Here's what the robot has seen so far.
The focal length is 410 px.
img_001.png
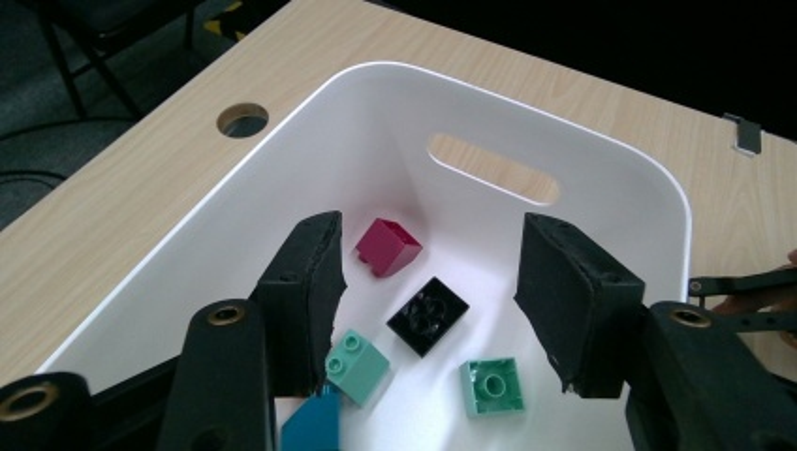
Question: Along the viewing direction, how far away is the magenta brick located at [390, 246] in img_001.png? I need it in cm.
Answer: approximately 29.1 centimeters

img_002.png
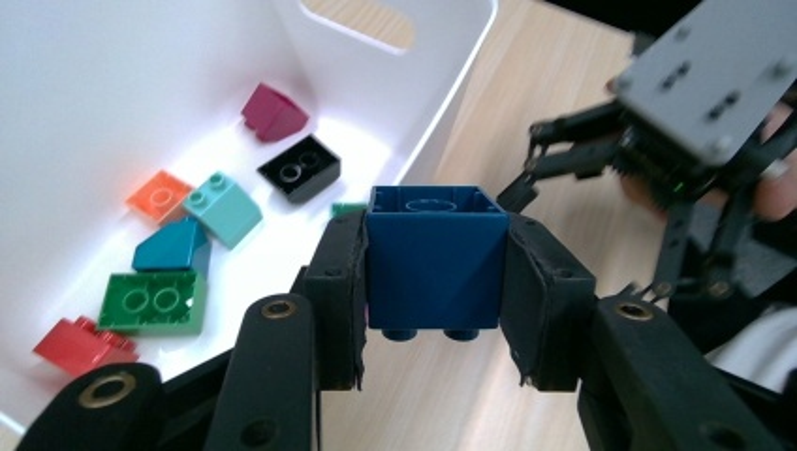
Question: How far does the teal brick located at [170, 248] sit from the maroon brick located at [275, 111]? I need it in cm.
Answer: approximately 12.3 centimeters

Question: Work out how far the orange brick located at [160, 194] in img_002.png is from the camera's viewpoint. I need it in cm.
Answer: approximately 25.5 centimeters

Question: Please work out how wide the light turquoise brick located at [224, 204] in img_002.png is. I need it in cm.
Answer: approximately 4.0 centimeters

